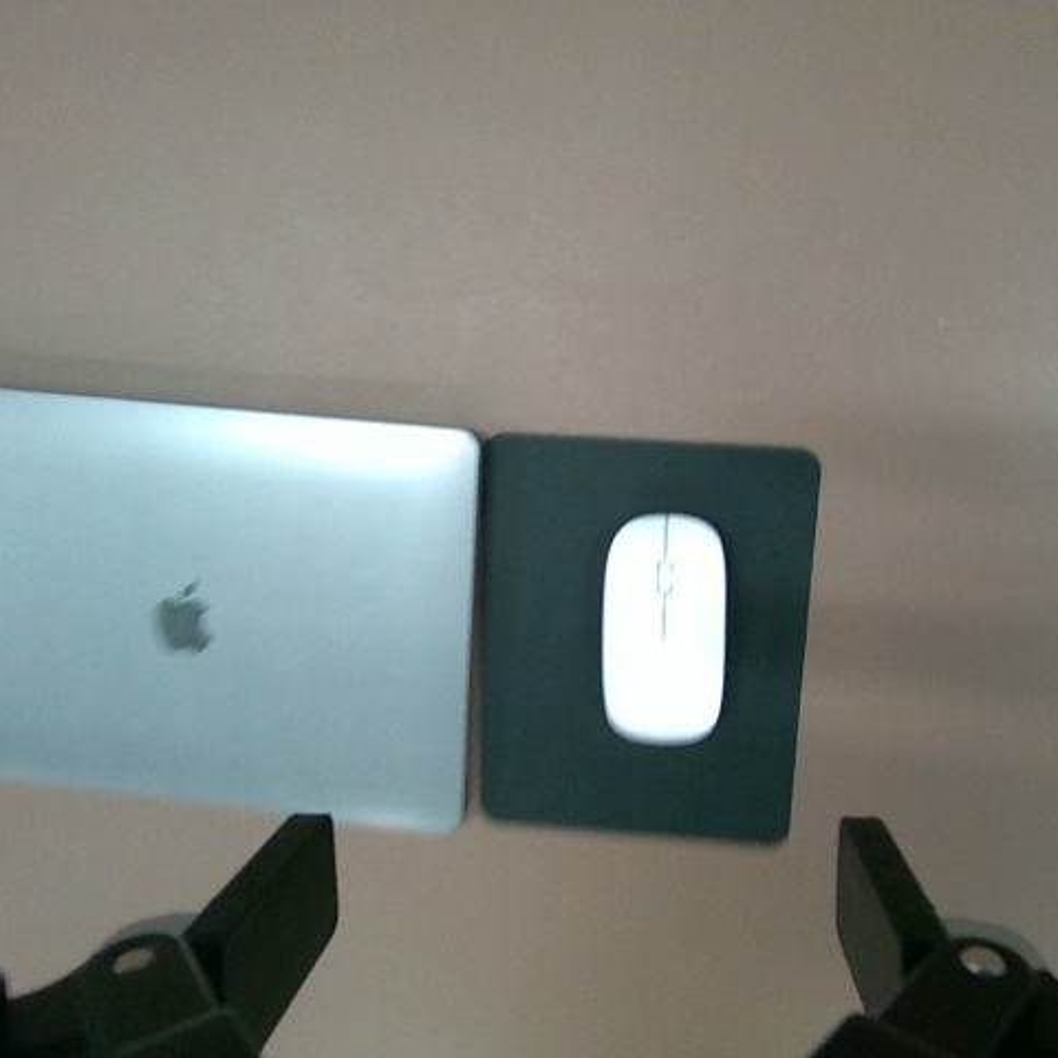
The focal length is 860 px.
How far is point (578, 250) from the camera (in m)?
0.40
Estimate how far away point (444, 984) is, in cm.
47.6
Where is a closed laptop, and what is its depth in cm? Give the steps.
Position in the image: (192, 618)
Endpoints: (178, 796), (212, 409)
Apparent size = sqrt((212 - 178)^2 + (796 - 409)^2) = 388 px
True size: about 21.0 cm
Depth = focal length * true size / apparent size = 860 * 21.0 / 388 = 46.5 cm
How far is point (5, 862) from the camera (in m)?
0.48
